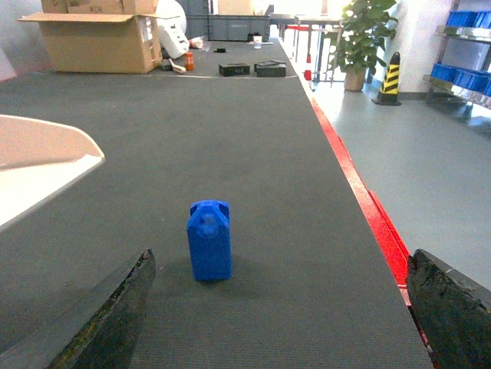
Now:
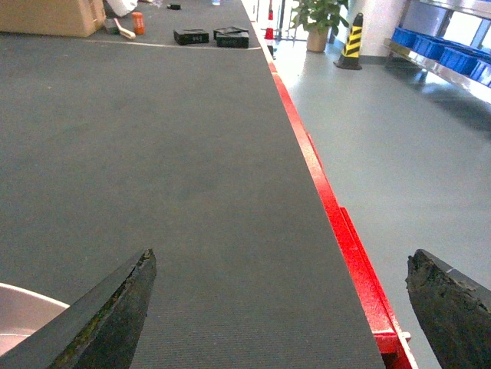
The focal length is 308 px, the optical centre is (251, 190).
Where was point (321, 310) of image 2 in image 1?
[346, 263]
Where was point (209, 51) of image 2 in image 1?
[250, 79]
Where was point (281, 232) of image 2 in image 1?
[310, 206]
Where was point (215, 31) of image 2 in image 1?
[256, 64]
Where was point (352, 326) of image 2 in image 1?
[376, 276]
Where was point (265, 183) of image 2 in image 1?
[296, 171]
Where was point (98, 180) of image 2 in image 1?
[149, 167]
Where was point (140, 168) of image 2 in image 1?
[185, 159]
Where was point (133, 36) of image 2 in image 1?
[183, 70]
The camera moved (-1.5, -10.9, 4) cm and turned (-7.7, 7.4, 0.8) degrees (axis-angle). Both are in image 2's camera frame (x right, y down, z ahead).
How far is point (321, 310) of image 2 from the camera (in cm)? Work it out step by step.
In image 1: (346, 263)
Lens distortion: small
Without the rotation = (346, 263) rotated by (7.7, -7.4, -0.8) degrees = (303, 218)
Parallax in y = 218 - 310 = -92 px
Pixels from centre = 218 - 190 = 28 px
Depth = (focal length × move down - pixels from centre × move ahead) / parallax = (308 × (-10.9) - 28 × 4) / (-92) = (-3357.2 - 112) / (-92) = -3469.2 / (-92) = 37.7 cm
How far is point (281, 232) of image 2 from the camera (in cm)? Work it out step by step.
In image 1: (310, 206)
Lens distortion: small
Without the rotation = (310, 206) rotated by (7.7, -7.4, -0.8) degrees = (269, 164)
Parallax in y = 164 - 232 = -68 px
Pixels from centre = 164 - 190 = -26 px
Depth = (focal length × move down - pixels from centre × move ahead) / parallax = (308 × (-10.9) - (-26) × 4) / (-68) = (-3357.2 - (-104)) / (-68) = -3253.2 / (-68) = 47.8 cm
